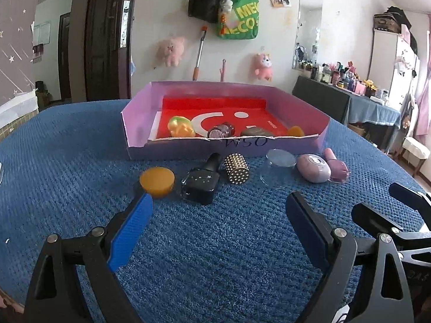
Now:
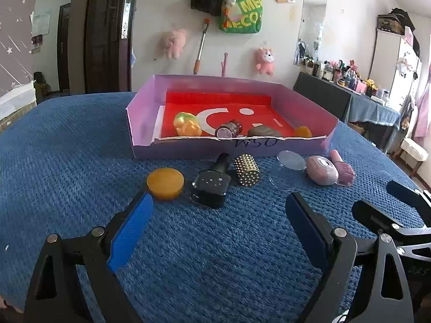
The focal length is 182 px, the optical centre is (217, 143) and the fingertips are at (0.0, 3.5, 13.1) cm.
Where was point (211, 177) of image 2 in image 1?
[200, 175]
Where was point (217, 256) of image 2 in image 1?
[203, 249]
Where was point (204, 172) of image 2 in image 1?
[194, 170]
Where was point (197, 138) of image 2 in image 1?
[188, 138]
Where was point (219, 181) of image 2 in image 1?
[207, 178]
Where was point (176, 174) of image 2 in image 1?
[168, 172]
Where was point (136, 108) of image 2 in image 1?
[132, 112]
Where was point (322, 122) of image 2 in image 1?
[315, 122]
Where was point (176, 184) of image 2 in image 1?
[166, 181]
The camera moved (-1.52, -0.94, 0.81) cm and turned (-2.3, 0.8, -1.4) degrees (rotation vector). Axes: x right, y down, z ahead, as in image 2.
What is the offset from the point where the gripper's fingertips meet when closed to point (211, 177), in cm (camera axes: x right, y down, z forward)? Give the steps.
In image 1: (200, 175)
Lens distortion: small
Without the rotation = (200, 175) rotated by (2.3, -0.8, 1.4) degrees = (197, 167)
Parallax in x = 197 - 211 = -14 px
Pixels from centre = 197 - 217 = -20 px
Depth = (focal length * move right - pixels from centre * move ahead) / parallax = (182 * (-1.52) - (-20) * 0.81) / (-14) = (-276.64 - (-16.2)) / (-14) = -260.44 / (-14) = 18.6 cm
Right of the camera = (x - centre x) * depth / focal length = (211 - 217) * 18.6 / 182 = -0.6 cm
Down from the camera = (y - centre y) * depth / focal length = (177 - 143) * 18.6 / 182 = 3.5 cm
Offset = (right, down, depth) - fingertips = (-0.6, 3.5, 18.6) - (0.0, 3.5, 13.1) = (-0.6, 0.0, 5.5) cm
Between the fingers? no
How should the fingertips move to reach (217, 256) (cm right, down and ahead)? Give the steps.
In image 1: (203, 249)
Lens distortion: too large to triangulate
Estimated depth ≈ 12.6 cm
Right of the camera ≈ 0.0 cm
Down from the camera ≈ 9.1 cm
Offset = (right, down, depth) - fingertips = (0.0, 9.1, 12.6) - (0.0, 3.5, 13.1) = (0.0, 5.6, -0.5) cm
Between the fingers? no
